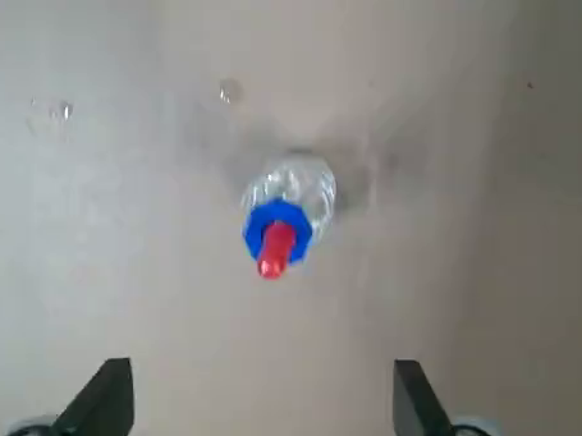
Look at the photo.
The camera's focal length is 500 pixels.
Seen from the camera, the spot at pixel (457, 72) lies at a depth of 32.2 centimeters.
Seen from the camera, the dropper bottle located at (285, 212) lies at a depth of 25.4 centimeters.
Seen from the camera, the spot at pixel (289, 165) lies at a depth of 32.3 centimeters.
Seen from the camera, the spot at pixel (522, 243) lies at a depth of 34.8 centimeters.
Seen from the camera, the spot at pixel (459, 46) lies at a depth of 31.8 centimeters.
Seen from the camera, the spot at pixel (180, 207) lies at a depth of 37.4 centimeters.
